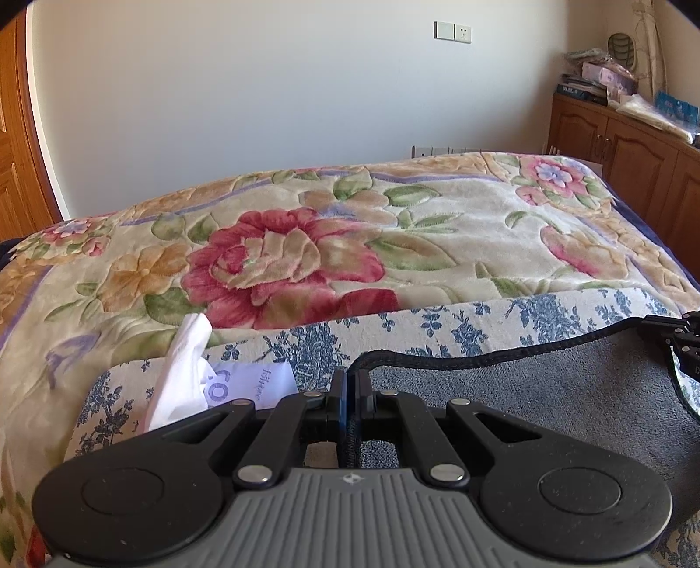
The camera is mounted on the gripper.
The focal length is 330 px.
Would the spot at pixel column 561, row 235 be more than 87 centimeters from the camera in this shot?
no
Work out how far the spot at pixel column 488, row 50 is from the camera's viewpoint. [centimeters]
Around 100.5 centimeters.
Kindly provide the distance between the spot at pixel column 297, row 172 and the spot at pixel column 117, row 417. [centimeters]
Roughly 52.0 centimeters in a straight line.
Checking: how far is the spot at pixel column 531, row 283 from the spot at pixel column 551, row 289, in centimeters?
That's roughly 2.5 centimeters.
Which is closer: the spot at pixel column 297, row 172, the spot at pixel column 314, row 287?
Going with the spot at pixel column 314, row 287.
